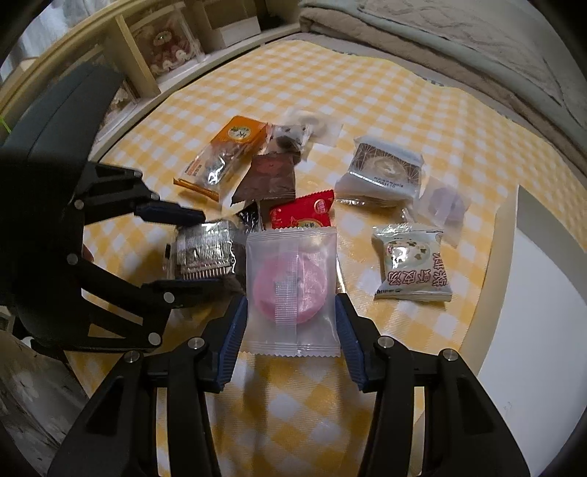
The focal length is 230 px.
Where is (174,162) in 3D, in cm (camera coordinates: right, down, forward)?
(-15.4, -10.4, 26.0)

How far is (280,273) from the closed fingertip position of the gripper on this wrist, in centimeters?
1.9

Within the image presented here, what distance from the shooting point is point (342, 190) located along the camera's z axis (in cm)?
19.2

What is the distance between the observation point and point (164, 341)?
0.16 m

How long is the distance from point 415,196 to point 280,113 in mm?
213

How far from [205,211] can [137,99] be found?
0.47 m

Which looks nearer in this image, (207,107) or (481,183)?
(481,183)

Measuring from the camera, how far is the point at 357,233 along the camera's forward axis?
187 mm

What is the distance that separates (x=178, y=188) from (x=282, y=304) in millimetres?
196

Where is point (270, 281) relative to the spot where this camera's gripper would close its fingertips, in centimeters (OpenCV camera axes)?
(-1.3, -1.4, 0.0)

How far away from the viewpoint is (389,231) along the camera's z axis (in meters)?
0.17

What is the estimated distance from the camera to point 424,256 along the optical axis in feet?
0.48

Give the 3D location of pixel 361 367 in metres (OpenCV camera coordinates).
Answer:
(0.024, 0.043, 0.066)

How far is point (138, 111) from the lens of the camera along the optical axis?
34.9 cm

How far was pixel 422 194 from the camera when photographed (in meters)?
0.19

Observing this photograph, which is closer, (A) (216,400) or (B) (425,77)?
(A) (216,400)

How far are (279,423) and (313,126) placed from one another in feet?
1.02

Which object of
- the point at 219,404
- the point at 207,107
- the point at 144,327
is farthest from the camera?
the point at 207,107

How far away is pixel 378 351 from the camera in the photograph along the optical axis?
70 mm

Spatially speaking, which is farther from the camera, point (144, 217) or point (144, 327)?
point (144, 217)

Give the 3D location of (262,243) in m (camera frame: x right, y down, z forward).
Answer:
(-0.018, 0.001, 0.140)

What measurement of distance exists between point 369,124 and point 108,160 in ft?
1.41

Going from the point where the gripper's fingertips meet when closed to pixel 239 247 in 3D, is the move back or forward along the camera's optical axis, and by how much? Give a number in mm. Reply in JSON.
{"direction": "forward", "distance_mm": 40}

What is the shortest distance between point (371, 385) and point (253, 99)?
0.38 meters

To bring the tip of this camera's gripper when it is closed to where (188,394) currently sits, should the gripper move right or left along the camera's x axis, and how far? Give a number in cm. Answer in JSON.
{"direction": "left", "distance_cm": 3.1}

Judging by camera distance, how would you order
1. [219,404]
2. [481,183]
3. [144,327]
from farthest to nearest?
1. [481,183]
2. [219,404]
3. [144,327]

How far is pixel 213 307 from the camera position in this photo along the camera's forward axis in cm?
17.4
